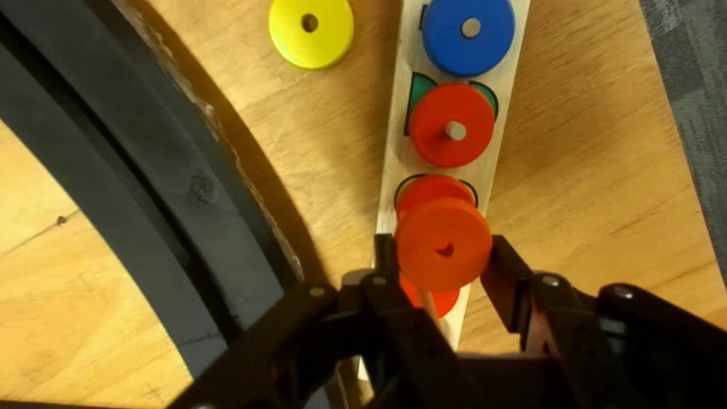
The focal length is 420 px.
### Is the red-orange disc at (x=437, y=150)'s width bigger than 8 cm? Yes or no?
No.

### Identify whichever of the yellow disc at (x=310, y=33) and the orange disc at (x=443, y=228) lies farther from the camera.
The yellow disc.

### Out of the table at (x=568, y=171) and the blue disc at (x=469, y=37), which one is the farther away?
The table.

